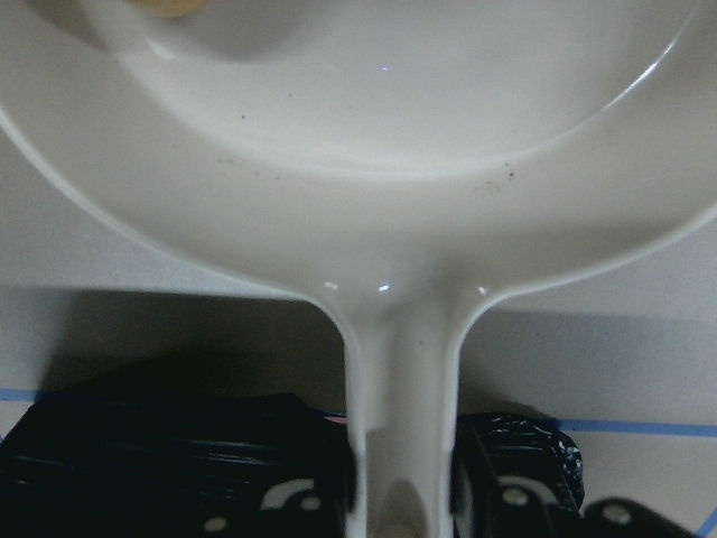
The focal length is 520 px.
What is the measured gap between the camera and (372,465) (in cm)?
14.3

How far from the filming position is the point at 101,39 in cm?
16.0

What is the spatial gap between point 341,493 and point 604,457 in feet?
0.80

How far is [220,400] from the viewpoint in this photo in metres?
0.28

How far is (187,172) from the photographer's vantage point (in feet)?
0.56

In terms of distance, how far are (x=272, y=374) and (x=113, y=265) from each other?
0.319 ft

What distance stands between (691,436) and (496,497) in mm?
247

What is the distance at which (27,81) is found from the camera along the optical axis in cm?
13.0

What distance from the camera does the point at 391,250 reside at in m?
0.16

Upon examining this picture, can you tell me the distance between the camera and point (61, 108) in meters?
0.14

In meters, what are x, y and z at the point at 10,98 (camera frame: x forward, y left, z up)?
(0.123, 0.083, 0.041)

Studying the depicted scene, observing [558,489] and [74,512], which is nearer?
[74,512]

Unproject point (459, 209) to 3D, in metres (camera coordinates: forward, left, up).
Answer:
(0.159, -0.031, 0.019)

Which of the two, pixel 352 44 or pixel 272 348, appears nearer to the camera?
pixel 352 44

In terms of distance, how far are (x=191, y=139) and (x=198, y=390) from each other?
0.16 meters

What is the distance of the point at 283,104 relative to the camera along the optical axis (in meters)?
0.18

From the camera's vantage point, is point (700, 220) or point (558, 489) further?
point (558, 489)

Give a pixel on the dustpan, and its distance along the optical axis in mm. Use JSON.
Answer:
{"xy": [359, 169], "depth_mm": 182}
